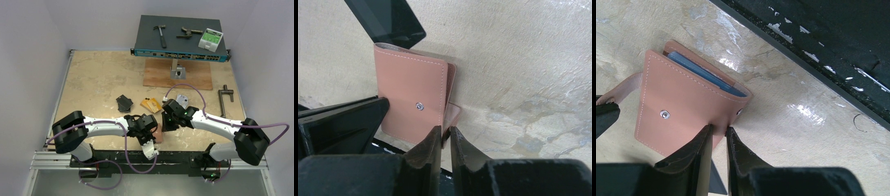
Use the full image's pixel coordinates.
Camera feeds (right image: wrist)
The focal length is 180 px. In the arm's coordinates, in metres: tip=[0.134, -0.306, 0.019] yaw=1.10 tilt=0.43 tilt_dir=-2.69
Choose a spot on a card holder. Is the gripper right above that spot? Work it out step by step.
Card holder: at (683, 103)
Where the gripper would land: (719, 130)
Offset right in the picture ≈ -0.028 m
Offset up in the picture ≈ 0.023 m
Picture right, in the arm's axes = (cos(yaw), sin(yaw)) = (cos(1.10), sin(1.10)) = (0.454, 0.891)
Picture up, in the arm's axes = (-sin(yaw), cos(yaw)) = (-0.891, 0.454)
Move = offset right × picture right + offset up × picture up = -0.028 × (0.454, 0.891) + 0.023 × (-0.891, 0.454) = (-0.033, -0.015) m
New position = tip + move = (0.134, -0.306) + (-0.033, -0.015) = (0.101, -0.321) m
Distance to move = √((-0.033)² + (-0.015)²) = 0.036 m
Lined up (within 0.02 m)? 0.036 ≥ 0.02, so no
